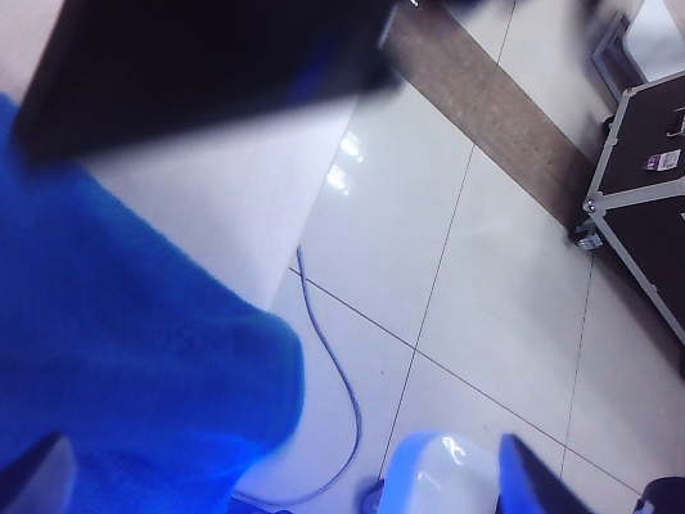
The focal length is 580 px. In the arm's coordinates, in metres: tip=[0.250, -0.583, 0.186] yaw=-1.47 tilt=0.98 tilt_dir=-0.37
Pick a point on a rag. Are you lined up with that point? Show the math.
Rag: pixel (82, 333)
Where the gripper would land if lowered vertically: (100, 421)
Offset right in the image ~ -0.009 m
Offset up in the image ~ 0.026 m
Image right, in the arm's axes = (cos(yaw), sin(yaw)) = (cos(-1.47), sin(-1.47)) = (0.101, -0.995)
Image up, in the arm's axes = (-sin(yaw), cos(yaw)) = (0.995, 0.101)
Move = offset right * image right + offset up * image up = -0.009 * (0.101, -0.995) + 0.026 * (0.995, 0.101) = (0.025, 0.012) m
Goal = tip + move = (0.250, -0.583) + (0.025, 0.012) = (0.275, -0.571) m
Length of the move = sqrt(0.025**2 + 0.012**2) = 0.028 m
Lined up (within 0.02 m)? 0.028 >= 0.02, so no
